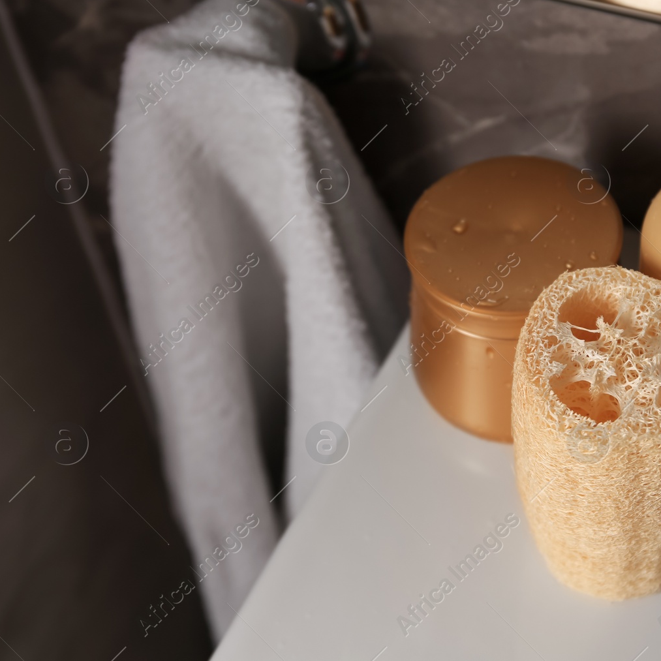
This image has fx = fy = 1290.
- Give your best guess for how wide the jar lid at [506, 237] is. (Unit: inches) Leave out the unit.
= 3.1
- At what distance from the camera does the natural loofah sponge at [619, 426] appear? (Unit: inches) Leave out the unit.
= 15.1
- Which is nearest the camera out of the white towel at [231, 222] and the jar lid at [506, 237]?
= jar lid
